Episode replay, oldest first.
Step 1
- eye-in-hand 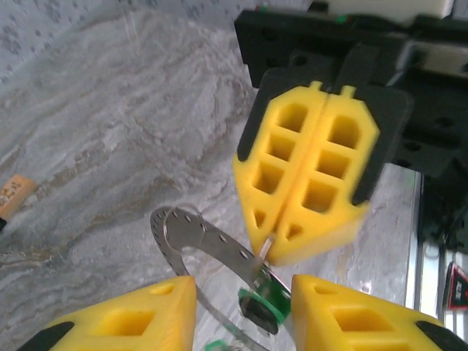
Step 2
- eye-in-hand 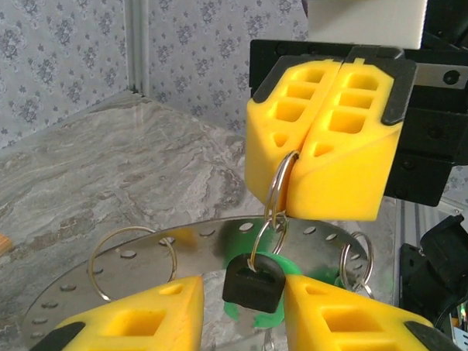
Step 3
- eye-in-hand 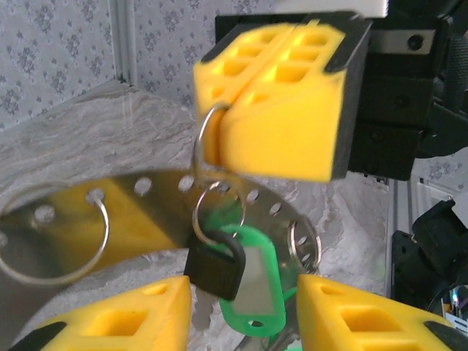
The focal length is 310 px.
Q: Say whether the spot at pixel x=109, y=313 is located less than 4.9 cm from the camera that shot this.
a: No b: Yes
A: a
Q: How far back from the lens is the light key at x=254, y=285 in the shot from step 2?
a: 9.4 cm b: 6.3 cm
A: a
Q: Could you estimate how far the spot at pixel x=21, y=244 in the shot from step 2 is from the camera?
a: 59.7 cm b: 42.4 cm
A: b
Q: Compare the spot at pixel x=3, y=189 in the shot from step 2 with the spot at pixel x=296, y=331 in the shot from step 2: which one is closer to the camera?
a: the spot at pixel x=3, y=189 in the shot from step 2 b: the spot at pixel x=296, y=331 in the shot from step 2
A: b
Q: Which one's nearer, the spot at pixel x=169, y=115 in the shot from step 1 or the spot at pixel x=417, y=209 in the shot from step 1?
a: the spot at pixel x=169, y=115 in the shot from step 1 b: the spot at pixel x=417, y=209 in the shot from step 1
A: b
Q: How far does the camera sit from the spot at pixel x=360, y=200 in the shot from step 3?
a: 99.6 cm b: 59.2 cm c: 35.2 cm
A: b
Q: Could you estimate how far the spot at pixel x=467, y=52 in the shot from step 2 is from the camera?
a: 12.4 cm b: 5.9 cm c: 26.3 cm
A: a
